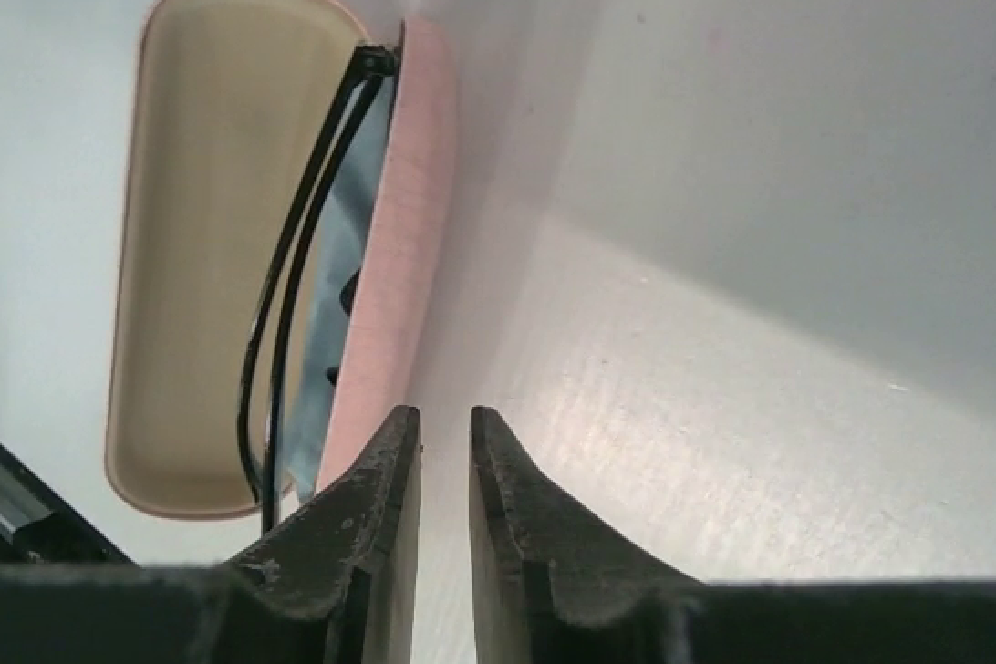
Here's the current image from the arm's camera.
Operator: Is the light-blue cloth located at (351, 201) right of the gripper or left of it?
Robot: left
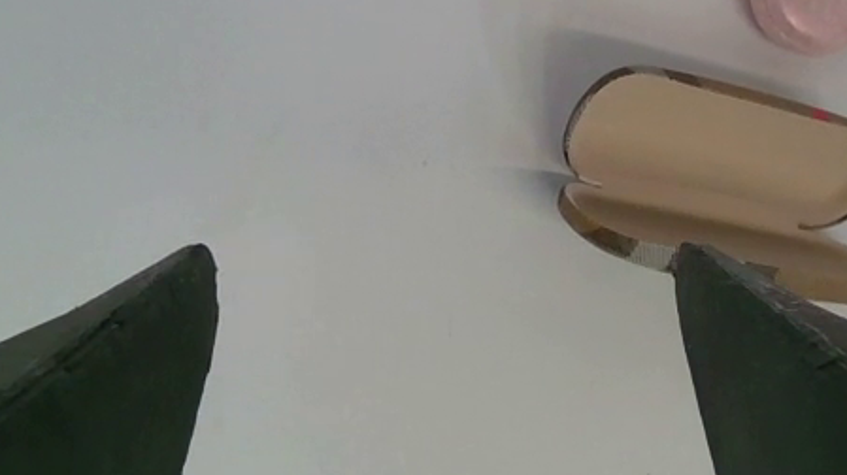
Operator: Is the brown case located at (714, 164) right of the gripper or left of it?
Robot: right
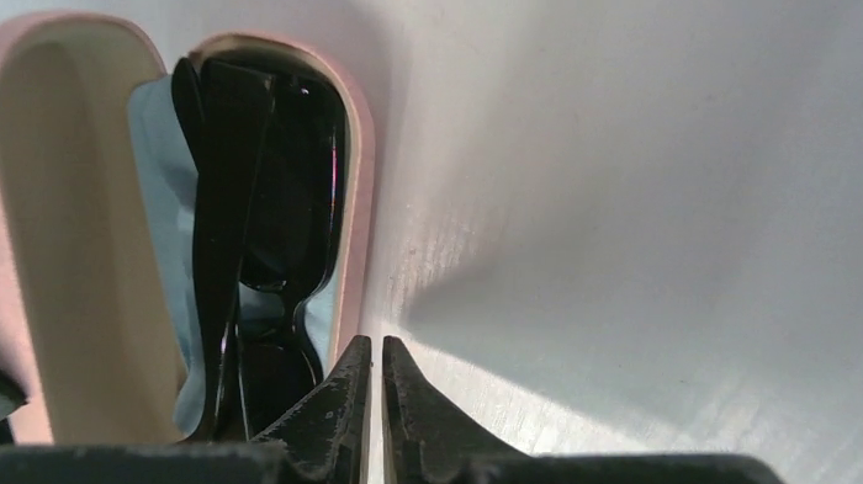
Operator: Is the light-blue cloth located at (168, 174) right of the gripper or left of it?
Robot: left
